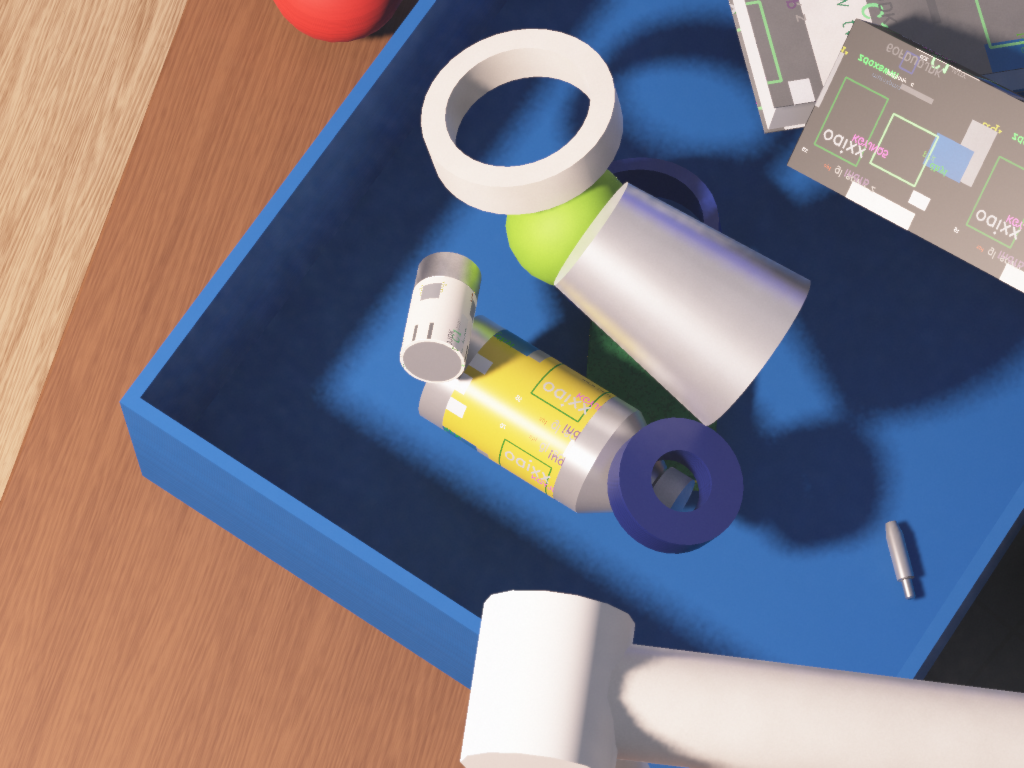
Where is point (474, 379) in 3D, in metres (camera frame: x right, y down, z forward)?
(-0.019, -0.002, 1.755)

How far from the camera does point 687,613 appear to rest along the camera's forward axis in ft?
5.899

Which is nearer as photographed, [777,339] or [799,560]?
[777,339]

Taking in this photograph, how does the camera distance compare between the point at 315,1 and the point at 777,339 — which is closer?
the point at 777,339

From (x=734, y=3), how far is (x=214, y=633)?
0.427 meters

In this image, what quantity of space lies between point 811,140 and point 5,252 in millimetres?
1001

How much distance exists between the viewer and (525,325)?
6.070ft

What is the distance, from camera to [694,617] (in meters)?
1.797

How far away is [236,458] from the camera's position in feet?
5.986

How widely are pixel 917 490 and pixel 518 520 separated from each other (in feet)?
0.691

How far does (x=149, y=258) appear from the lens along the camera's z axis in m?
1.866

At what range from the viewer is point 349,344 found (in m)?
1.846

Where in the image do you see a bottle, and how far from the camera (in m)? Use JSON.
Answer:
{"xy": [542, 421], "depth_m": 1.745}

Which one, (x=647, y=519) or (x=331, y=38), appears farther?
(x=331, y=38)

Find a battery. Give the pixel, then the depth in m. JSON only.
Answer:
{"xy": [441, 317], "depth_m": 1.729}

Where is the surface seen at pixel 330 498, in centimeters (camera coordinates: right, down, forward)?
(-9.5, 6.0, 181.8)

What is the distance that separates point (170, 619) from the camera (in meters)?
1.799

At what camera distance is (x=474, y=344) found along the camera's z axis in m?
1.761

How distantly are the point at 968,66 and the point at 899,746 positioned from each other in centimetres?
62.0
